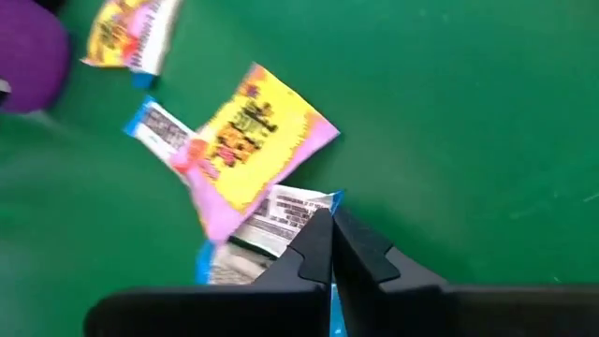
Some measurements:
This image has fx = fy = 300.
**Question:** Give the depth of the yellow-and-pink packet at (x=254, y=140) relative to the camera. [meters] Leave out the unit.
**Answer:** 0.16

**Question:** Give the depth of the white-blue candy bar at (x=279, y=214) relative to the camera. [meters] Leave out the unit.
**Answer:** 0.14

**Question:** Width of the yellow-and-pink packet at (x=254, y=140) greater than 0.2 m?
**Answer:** nope

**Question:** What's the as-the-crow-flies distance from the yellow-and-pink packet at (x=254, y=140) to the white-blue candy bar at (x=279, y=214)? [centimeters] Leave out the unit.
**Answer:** 4

